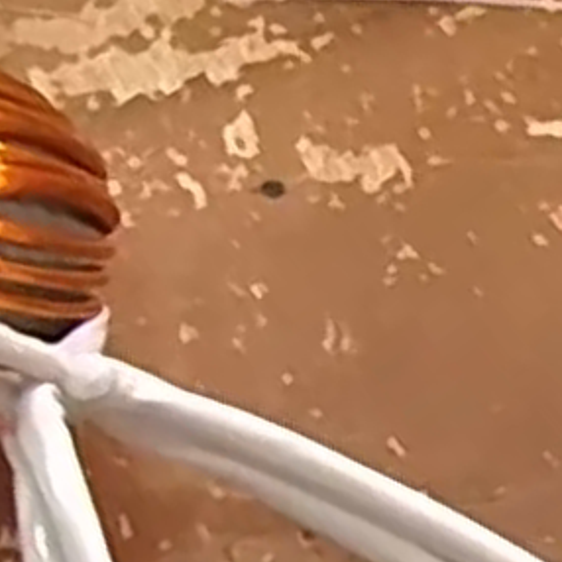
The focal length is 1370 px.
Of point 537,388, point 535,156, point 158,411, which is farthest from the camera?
point 535,156

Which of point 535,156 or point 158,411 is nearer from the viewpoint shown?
point 158,411

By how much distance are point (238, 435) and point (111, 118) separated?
0.12m

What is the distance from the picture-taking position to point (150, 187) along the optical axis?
1.173ft

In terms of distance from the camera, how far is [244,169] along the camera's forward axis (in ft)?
1.17

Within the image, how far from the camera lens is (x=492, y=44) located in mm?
372

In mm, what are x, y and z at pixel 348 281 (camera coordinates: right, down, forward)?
(17, 0, 338)

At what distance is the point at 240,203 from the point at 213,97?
0.04 metres

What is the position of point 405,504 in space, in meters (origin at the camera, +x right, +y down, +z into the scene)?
(0.026, 0.047, 0.293)

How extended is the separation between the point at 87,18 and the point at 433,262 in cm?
12.6

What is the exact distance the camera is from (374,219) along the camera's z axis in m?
0.35

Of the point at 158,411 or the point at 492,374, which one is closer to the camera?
the point at 158,411

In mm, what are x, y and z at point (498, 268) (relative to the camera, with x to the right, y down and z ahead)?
(54, -3, 338)

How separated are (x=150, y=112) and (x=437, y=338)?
10.2 centimetres

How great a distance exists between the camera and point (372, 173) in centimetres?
35.4

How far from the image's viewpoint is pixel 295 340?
0.33 meters

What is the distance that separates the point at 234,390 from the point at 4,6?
0.14 m

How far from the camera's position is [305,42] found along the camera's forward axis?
1.242 feet

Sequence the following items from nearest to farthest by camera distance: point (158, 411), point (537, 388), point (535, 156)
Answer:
point (158, 411), point (537, 388), point (535, 156)

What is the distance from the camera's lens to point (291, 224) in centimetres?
34.7

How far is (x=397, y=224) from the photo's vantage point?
0.35 metres

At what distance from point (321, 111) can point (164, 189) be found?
0.05 meters
